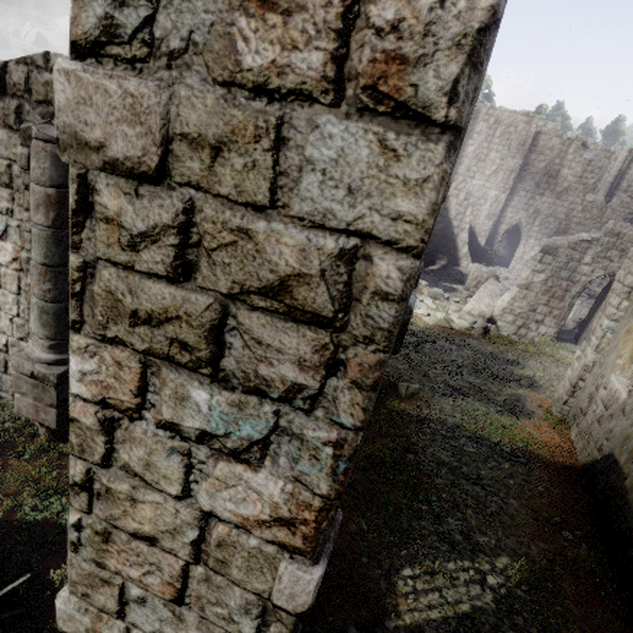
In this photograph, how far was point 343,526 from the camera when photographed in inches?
335

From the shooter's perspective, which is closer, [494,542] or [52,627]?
[52,627]

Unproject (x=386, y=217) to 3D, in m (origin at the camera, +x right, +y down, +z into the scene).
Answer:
(0.20, -0.29, 1.46)

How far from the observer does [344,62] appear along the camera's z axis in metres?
1.39

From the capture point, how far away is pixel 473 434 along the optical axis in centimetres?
1377

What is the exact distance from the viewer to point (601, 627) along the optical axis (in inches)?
311

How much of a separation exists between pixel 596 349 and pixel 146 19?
17.4 m

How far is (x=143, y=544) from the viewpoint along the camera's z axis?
6.90 feet

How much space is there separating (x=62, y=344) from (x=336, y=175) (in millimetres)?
7902

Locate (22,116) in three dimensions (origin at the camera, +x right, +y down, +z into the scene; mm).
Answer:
(-4692, -3142, 7338)

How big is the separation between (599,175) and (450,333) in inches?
1374

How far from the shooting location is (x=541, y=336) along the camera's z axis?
25.2 metres

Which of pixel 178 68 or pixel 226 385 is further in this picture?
pixel 226 385

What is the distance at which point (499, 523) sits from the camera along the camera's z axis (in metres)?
9.96

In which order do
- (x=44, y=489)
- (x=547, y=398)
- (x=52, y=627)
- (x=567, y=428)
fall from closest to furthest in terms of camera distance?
(x=52, y=627)
(x=44, y=489)
(x=567, y=428)
(x=547, y=398)

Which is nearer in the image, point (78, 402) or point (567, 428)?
point (78, 402)

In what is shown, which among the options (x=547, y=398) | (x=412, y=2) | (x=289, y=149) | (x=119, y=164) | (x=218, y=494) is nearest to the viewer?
(x=412, y=2)

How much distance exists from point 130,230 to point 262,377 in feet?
2.37

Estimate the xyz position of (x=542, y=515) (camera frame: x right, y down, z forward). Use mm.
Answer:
(5166, 4628, 10725)

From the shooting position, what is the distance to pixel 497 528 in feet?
32.2

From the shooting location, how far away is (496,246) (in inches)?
1718

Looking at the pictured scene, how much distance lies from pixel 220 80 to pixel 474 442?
1343 cm

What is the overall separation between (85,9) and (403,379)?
51.8ft
